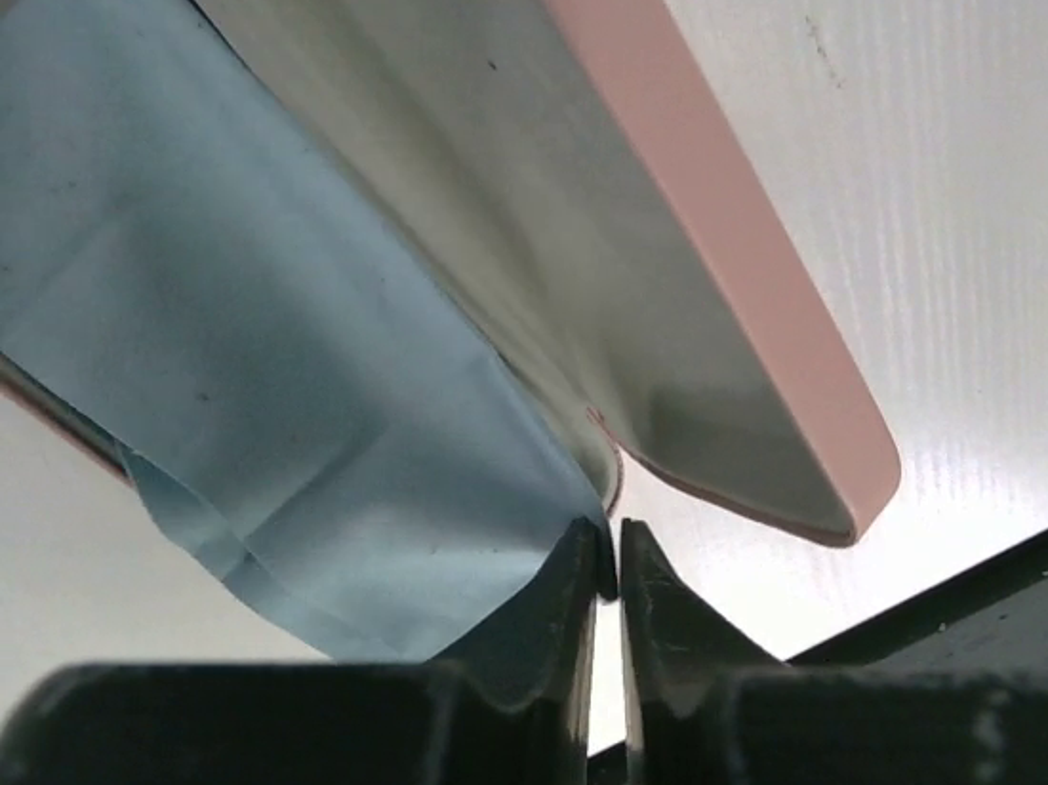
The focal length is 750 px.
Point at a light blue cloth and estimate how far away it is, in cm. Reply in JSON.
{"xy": [332, 441], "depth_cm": 16.0}
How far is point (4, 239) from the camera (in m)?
0.132
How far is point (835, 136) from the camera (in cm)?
17.3
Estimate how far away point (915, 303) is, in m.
0.197
